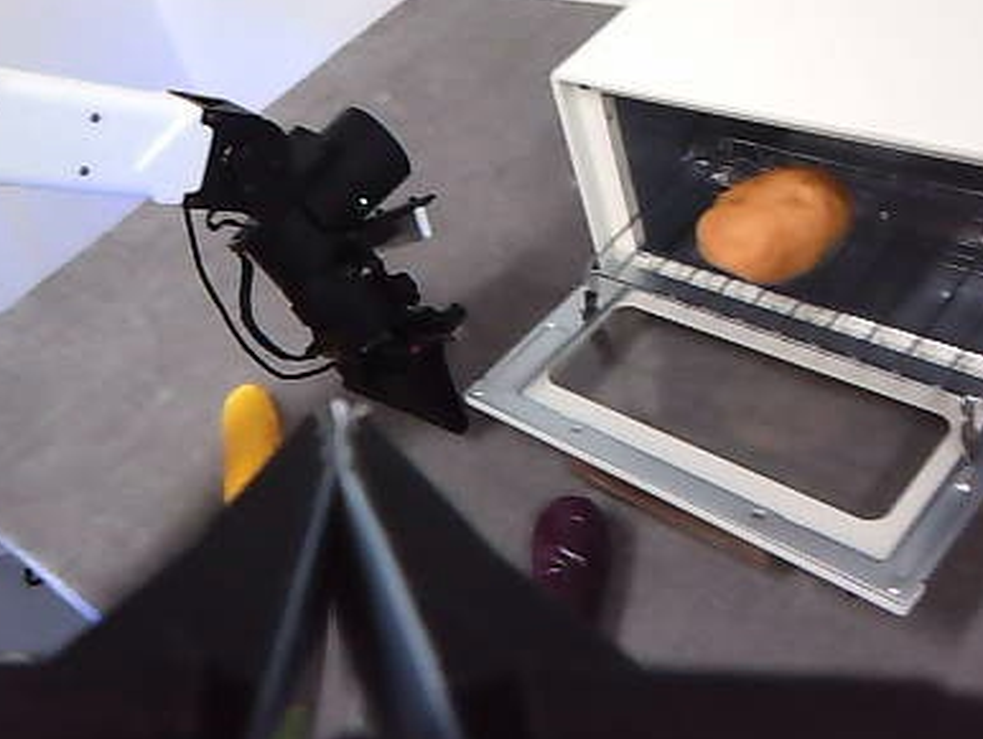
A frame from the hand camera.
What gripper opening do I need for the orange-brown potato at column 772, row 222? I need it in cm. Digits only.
6.3

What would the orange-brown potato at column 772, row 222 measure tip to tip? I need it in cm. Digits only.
9.4

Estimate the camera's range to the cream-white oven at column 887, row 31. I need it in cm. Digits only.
65.3

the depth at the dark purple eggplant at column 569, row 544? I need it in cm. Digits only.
65.6

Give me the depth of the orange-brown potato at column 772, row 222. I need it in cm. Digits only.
67.7

